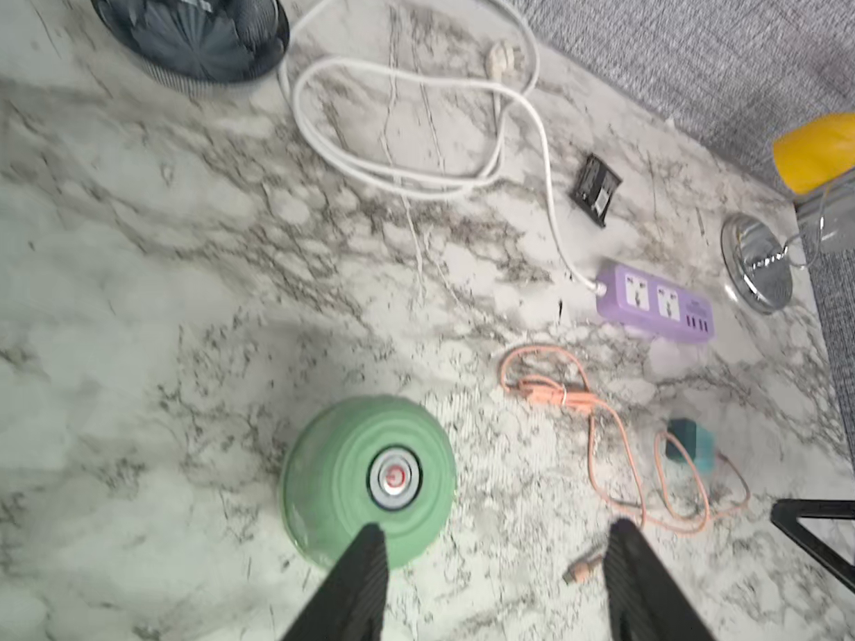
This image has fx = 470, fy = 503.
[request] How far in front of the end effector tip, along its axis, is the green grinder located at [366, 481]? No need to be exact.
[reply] Approx. 9 centimeters.
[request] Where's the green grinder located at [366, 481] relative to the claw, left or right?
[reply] Left.
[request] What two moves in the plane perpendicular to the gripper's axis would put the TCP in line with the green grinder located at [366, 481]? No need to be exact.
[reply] Left 6 centimeters, then down 9 centimeters.
